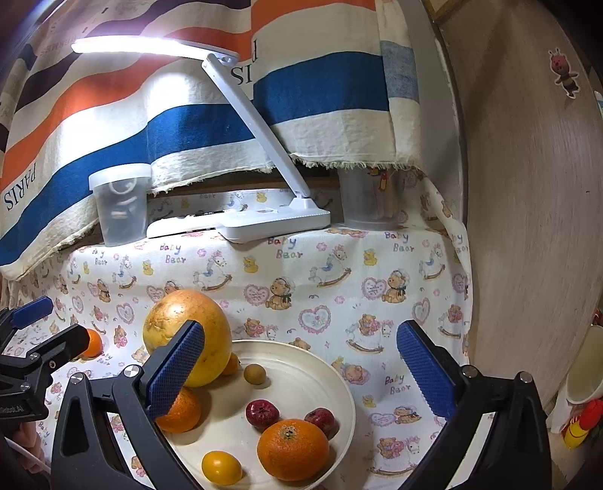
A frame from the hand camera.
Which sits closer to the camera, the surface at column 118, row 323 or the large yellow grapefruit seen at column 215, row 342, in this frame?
large yellow grapefruit seen at column 215, row 342
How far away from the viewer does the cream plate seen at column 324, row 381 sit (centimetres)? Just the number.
20.2
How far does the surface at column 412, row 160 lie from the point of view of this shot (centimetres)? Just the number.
16.2
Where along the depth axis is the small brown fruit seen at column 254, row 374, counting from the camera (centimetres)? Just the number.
20.7
